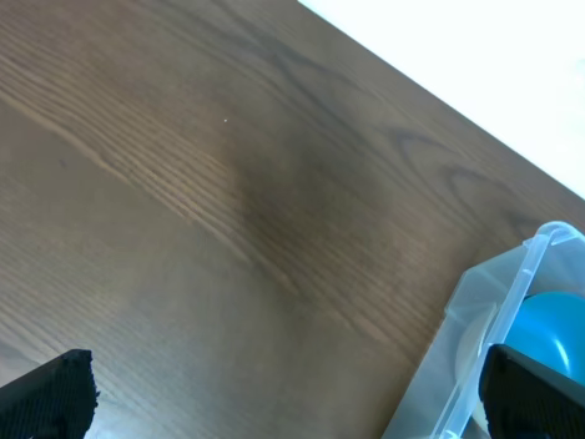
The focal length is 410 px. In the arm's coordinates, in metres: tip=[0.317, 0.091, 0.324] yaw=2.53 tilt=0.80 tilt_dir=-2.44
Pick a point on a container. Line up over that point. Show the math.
Container: pixel (558, 262)
Spot straight below the gripper: (193, 356)
Error right in the picture ≈ 0.348 m
Error up in the picture ≈ 0.093 m
Picture right, in the arm's axes = (cos(yaw), sin(yaw)) = (cos(2.53), sin(2.53)) = (-0.819, 0.574)
Picture up, in the arm's axes = (-sin(yaw), cos(yaw)) = (-0.574, -0.819)
Move = error right × picture right + error up × picture up = 0.348 × (-0.819, 0.574) + 0.093 × (-0.574, -0.819) = (-0.338, 0.124) m
New position = tip + move = (0.317, 0.091) + (-0.338, 0.124) = (-0.021, 0.215) m
Length of the move = √((-0.338)² + 0.124²) = 0.360 m
Lined up already (within 0.02 m)? 0.360 ≥ 0.02, so no
